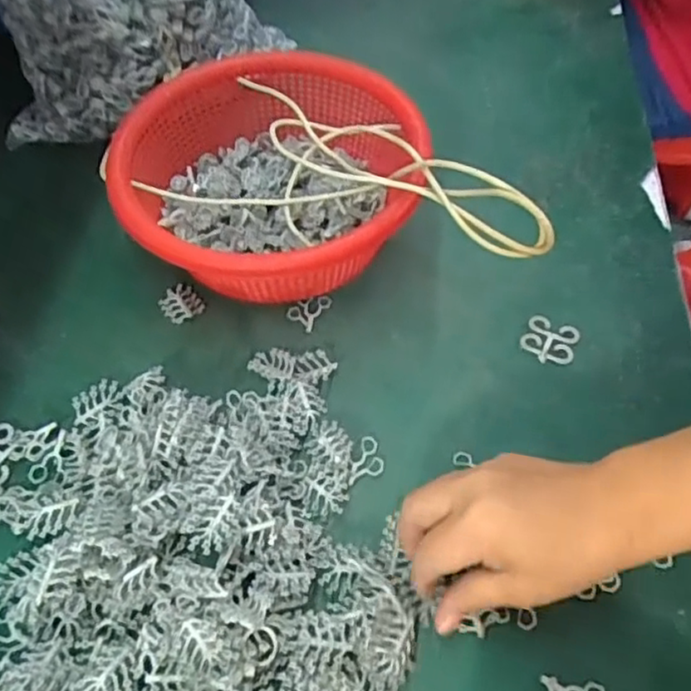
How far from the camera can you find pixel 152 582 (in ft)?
1.176

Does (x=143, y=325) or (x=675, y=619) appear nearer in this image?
(x=675, y=619)

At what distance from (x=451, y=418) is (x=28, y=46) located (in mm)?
472

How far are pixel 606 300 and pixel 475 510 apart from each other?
23.8 centimetres

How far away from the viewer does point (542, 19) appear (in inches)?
25.67

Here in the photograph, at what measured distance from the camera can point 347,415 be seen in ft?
1.461

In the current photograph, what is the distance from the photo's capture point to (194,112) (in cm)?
53.5

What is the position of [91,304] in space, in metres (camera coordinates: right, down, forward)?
(-0.196, -0.032, 0.503)

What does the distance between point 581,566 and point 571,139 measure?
1.294 ft

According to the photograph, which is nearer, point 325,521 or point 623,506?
point 623,506

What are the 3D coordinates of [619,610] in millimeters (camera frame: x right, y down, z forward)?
(154, 149, 366)

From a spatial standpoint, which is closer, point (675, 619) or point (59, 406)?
point (675, 619)

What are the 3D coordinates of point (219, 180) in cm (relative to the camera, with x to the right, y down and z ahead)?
(-9.7, -12.8, 50.3)

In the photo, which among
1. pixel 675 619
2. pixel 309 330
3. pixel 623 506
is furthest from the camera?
pixel 309 330

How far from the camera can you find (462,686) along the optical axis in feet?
1.155

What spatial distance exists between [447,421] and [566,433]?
0.077 metres

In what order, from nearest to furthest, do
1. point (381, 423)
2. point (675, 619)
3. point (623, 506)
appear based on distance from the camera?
point (623, 506) < point (675, 619) < point (381, 423)

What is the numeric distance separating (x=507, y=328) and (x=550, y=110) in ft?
0.766

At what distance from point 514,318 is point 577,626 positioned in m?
0.214

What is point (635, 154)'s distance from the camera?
22.09 inches

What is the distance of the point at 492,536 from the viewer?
12.36 inches

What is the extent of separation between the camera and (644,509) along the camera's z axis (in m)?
0.301

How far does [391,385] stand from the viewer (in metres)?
0.456
